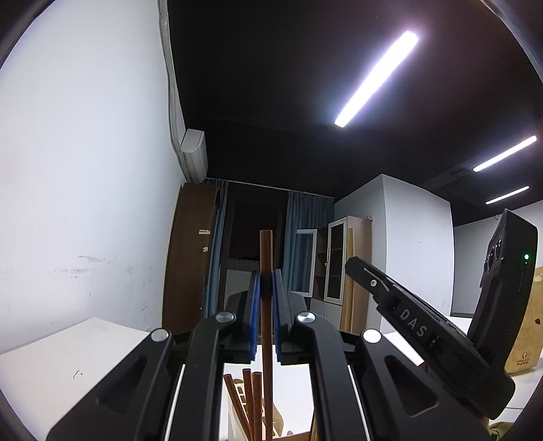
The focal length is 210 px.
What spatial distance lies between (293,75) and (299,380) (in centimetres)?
206.4

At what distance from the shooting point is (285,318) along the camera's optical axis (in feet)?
0.275

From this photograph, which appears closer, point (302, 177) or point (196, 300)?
point (196, 300)

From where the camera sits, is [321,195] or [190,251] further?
[321,195]

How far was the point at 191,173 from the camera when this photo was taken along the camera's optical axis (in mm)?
2380

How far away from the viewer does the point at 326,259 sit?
8.893 ft

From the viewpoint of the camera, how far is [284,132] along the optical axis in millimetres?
2291

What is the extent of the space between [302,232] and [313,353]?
10.773 feet

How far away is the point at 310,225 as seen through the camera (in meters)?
3.453

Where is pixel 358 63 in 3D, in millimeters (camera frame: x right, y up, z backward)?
(724, 1335, -1188)

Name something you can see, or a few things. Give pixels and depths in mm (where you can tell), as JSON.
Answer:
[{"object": "white wall", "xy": [85, 170]}, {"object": "dark brown stick", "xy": [265, 258], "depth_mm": 122}]

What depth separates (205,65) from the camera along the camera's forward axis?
1391 mm

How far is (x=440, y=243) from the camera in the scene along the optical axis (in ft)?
7.594

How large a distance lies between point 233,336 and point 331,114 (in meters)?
2.284

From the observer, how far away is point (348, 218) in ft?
7.749

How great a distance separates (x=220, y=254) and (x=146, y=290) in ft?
5.955

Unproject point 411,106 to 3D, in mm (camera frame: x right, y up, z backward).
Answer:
(1391, 1187, -1433)

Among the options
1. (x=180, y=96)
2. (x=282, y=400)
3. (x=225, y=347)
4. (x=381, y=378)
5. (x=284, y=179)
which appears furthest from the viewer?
(x=284, y=179)
